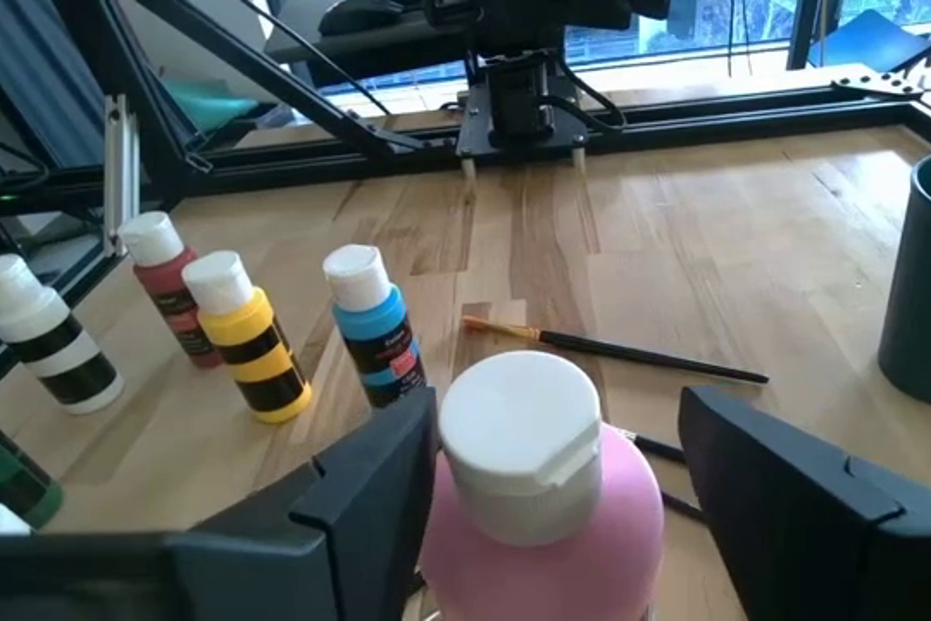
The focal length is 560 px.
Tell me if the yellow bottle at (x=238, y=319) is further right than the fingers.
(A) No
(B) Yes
A
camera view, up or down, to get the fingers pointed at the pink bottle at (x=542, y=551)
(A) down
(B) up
A
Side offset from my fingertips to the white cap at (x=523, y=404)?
Left: 0.9 cm
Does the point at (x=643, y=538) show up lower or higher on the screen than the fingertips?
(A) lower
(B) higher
A
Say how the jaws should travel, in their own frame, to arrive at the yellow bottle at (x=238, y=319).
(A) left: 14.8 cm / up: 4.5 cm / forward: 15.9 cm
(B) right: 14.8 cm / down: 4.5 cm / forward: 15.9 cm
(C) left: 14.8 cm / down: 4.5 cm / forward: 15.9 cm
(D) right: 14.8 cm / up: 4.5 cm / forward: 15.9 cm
C
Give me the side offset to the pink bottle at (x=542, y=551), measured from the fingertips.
Left: 0.6 cm
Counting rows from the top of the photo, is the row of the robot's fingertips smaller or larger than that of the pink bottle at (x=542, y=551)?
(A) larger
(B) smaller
B
